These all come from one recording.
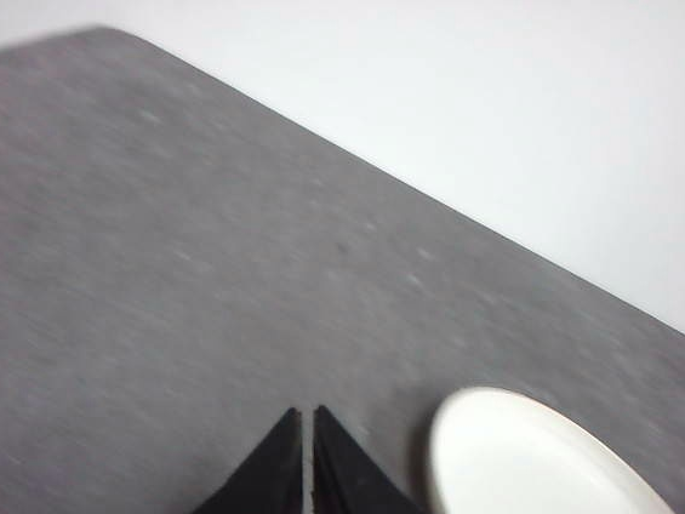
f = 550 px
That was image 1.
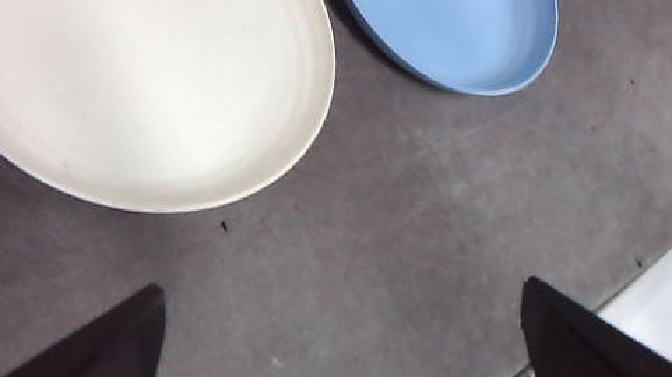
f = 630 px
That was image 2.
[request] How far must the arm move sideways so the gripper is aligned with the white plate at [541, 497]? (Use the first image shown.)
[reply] About 14.0 centimeters right, I think.
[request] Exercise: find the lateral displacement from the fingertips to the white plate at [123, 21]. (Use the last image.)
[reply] Roughly 11.8 centimeters left for the white plate at [123, 21].
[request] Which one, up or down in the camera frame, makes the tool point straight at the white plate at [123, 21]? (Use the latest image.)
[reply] Up, in the image.
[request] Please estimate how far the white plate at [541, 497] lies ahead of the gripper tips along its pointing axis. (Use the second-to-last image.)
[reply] Around 16.5 centimeters forward.
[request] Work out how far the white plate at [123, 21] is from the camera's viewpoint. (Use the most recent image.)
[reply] Depth: 33.5 centimeters.
